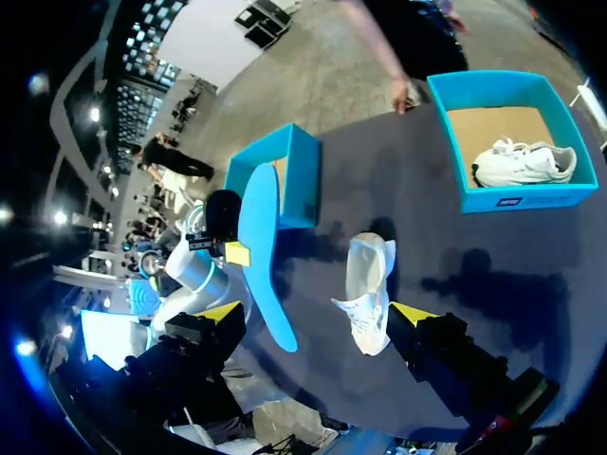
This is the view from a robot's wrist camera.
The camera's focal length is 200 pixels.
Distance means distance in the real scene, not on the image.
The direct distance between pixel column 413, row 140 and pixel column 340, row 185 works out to 0.25m.
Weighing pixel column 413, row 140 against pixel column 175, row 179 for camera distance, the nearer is pixel column 413, row 140.
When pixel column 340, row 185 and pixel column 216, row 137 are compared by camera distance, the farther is pixel column 216, row 137.
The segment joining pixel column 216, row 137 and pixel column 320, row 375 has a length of 4.44m.
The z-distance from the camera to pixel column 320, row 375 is 0.51m.
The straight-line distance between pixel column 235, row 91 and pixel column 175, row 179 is 3.04m.
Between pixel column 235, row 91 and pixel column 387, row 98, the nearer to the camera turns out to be pixel column 387, row 98.
